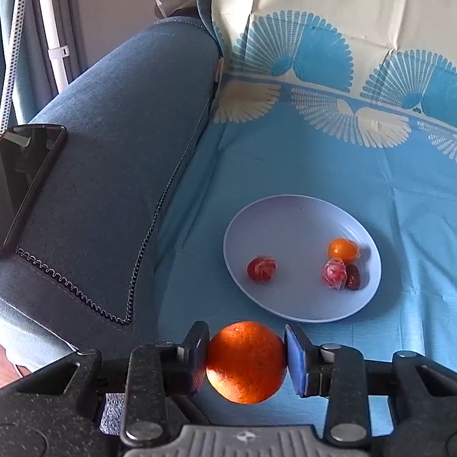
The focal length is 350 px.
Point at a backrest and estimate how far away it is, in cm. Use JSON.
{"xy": [398, 28], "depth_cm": 56.8}
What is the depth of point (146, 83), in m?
0.420
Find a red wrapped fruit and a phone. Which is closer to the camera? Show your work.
Red wrapped fruit: pixel (261, 268), depth ≈ 38.5 cm
Phone: pixel (4, 189), depth ≈ 23.9 cm
Comparison: 23.9 < 38.5
Closer to the camera: phone
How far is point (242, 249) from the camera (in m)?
0.417
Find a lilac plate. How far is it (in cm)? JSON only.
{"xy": [282, 224], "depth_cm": 45.6}
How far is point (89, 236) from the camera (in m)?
0.276
